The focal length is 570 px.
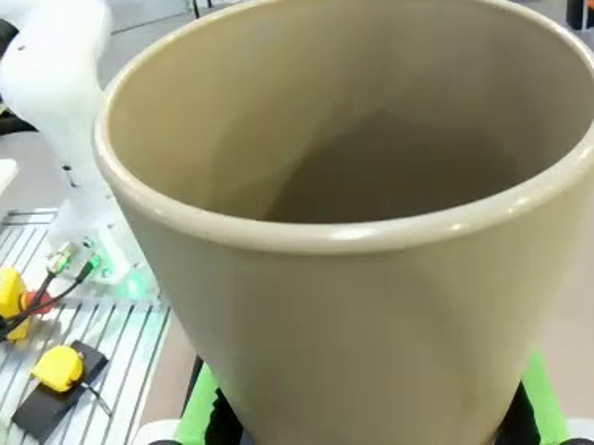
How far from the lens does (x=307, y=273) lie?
63 mm

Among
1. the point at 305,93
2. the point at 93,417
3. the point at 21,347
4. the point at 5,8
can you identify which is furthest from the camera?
the point at 21,347

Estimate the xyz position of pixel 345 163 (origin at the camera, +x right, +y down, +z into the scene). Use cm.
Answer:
(1.1, -1.4, 13.4)

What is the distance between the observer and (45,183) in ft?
8.406

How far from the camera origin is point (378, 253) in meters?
0.060

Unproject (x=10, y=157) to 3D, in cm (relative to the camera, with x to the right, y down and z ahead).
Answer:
(-156.5, -34.3, 283.5)

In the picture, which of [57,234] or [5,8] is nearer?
[5,8]

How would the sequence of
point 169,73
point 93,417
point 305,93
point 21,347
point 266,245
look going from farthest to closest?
point 21,347 > point 93,417 > point 305,93 > point 169,73 > point 266,245

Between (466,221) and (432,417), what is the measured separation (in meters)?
0.042

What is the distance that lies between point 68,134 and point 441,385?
0.679 m

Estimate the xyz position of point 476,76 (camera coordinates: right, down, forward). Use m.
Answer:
(0.036, -0.030, 0.109)

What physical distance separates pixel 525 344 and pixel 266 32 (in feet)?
0.257

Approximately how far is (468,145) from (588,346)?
413mm

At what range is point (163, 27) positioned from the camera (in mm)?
3957

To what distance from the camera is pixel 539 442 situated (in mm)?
102

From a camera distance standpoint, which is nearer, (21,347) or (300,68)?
(300,68)

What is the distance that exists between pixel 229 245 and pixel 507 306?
38 millimetres

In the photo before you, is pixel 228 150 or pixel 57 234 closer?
pixel 228 150

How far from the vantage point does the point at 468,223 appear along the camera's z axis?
6.0 cm

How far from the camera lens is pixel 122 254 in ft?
2.616

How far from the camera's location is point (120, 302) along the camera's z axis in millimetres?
795

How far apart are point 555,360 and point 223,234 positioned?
0.460 m

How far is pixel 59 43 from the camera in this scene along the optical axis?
595 millimetres
